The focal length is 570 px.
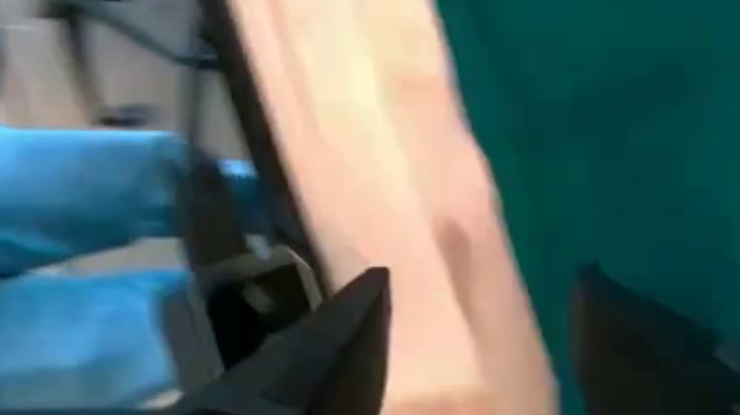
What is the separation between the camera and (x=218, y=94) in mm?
229

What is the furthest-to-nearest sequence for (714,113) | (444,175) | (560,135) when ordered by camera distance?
(444,175), (560,135), (714,113)

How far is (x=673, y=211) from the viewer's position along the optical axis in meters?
0.137

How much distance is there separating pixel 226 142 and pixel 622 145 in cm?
14.4

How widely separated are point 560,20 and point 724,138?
0.168ft

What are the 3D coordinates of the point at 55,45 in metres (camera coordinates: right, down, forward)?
(-0.824, -0.431, 1.587)

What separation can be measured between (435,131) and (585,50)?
52 millimetres

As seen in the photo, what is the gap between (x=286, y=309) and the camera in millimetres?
198

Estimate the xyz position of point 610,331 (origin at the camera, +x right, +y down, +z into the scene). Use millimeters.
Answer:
(35, 18, 81)

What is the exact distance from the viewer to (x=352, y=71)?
0.632 feet

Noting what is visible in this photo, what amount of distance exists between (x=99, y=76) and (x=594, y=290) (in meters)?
1.625

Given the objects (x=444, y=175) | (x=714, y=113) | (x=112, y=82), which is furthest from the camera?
(x=112, y=82)

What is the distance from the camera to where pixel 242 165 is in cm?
22.5

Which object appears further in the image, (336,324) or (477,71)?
(477,71)

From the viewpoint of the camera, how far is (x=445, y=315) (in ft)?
0.610

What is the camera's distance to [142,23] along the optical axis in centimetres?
139.1

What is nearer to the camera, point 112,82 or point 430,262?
point 430,262

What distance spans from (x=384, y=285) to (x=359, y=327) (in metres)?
0.019

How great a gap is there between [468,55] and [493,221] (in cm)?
5.0

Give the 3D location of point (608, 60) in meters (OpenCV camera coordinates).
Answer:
(0.062, -0.038, 0.141)

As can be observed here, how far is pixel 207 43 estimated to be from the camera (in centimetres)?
23.2

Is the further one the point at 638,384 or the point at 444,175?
the point at 444,175

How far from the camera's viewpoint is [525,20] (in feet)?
0.502
